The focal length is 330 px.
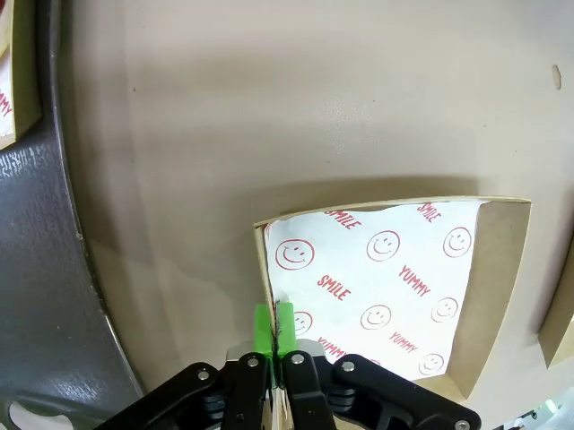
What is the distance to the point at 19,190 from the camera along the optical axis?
126mm

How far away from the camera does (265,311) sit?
135mm

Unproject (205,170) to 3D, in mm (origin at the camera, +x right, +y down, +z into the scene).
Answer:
(-34, -23, 143)

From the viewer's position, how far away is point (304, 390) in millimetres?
84

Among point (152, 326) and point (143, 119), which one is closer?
point (143, 119)

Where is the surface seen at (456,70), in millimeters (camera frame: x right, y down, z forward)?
(88, -76, 134)

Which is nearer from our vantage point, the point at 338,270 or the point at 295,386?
the point at 295,386

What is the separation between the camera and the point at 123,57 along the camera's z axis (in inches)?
4.77

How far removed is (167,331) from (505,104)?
23.1 centimetres

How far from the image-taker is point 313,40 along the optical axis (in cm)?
12.6

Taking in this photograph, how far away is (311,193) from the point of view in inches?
5.91

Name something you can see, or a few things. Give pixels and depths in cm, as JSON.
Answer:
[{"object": "shallow brown cardboard box", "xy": [508, 268], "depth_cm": 14.0}]

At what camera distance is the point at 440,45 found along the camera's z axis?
5.10 inches

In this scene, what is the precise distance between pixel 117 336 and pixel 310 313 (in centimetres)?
11.3

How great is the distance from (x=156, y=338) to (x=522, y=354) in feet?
0.97

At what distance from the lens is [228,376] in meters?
0.10

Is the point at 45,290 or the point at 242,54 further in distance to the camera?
the point at 45,290

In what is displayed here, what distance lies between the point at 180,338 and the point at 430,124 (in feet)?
0.58
